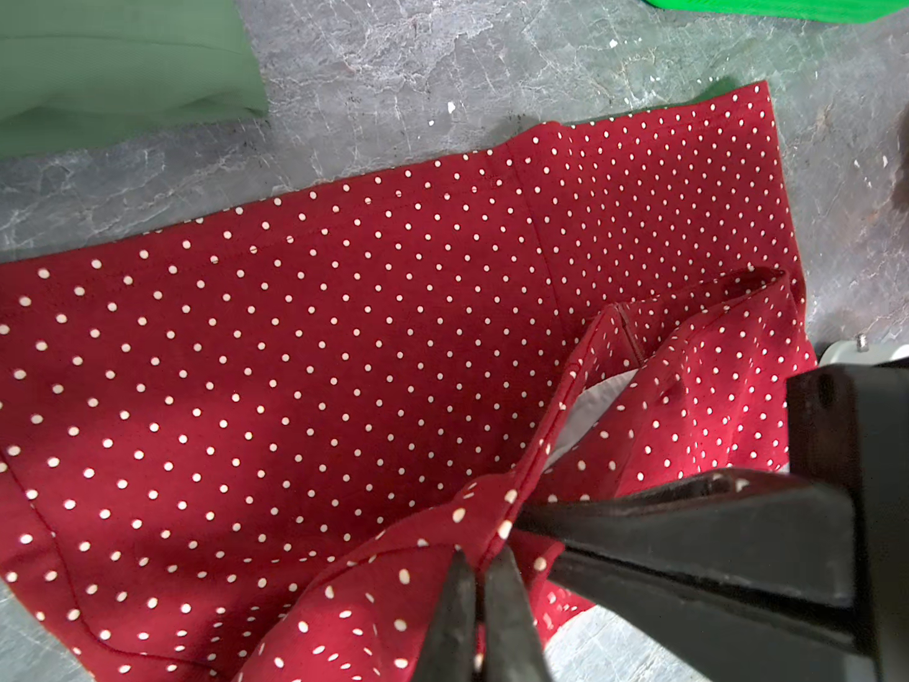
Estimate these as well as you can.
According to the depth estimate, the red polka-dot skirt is 7 in from the camera.
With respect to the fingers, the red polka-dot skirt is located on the left.
